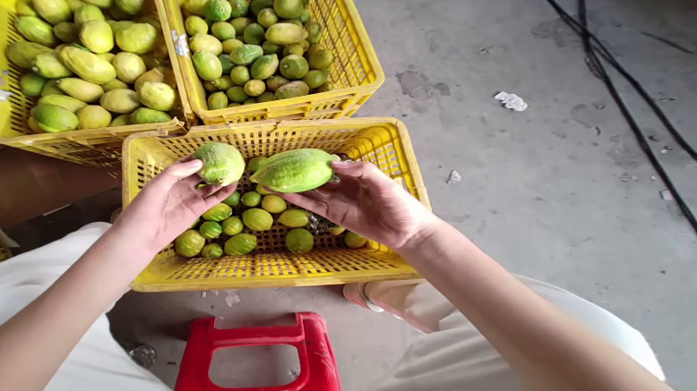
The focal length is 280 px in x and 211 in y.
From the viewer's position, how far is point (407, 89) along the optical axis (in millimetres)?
823

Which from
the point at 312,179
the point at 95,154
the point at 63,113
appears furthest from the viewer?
the point at 95,154

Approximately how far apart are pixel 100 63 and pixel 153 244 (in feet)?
1.600

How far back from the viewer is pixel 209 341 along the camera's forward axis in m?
0.541

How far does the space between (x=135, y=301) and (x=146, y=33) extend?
0.797 metres

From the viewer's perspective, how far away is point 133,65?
1.371 ft

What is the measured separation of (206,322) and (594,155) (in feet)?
3.689

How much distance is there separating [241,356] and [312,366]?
0.252m

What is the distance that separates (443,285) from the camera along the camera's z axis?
0.279 m

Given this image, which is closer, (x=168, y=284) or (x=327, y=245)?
(x=168, y=284)

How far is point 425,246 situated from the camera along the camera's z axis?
0.902 feet

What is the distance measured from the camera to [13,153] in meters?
0.510

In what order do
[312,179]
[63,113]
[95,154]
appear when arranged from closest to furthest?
[312,179] → [63,113] → [95,154]

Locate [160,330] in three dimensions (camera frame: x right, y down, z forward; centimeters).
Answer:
(-44.1, 44.0, 60.2)

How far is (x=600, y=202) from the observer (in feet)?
3.178

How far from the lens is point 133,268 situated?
202 mm

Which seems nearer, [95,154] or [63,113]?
[63,113]

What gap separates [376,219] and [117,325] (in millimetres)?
756

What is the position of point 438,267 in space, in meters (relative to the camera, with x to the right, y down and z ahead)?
(0.065, 0.076, 0.275)

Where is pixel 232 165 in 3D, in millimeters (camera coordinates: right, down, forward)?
(-101, -35, 234)

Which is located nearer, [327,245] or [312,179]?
[312,179]

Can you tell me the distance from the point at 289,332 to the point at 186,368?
0.210 metres

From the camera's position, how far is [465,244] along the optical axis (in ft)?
0.917
